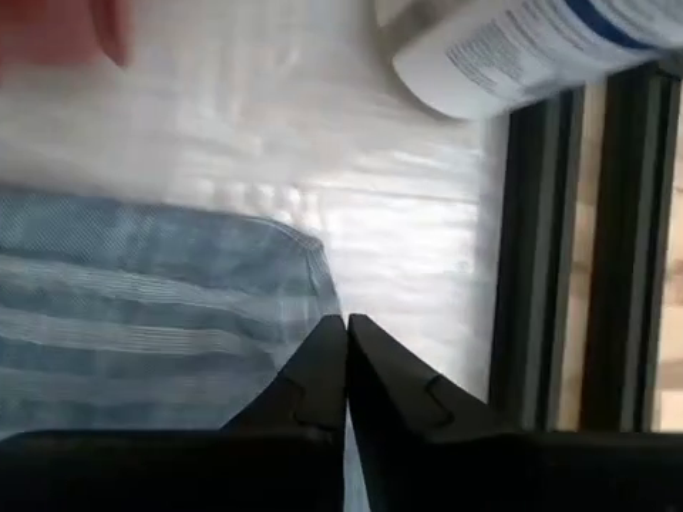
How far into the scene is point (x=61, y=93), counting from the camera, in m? about 0.131 metres
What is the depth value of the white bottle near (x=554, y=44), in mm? about 118 millimetres
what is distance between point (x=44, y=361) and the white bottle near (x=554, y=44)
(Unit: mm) about 161 millimetres
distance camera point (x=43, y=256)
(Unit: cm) about 12.7 centimetres
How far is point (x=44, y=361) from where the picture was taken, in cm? about 12.5 centimetres
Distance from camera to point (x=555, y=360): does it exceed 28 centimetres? no
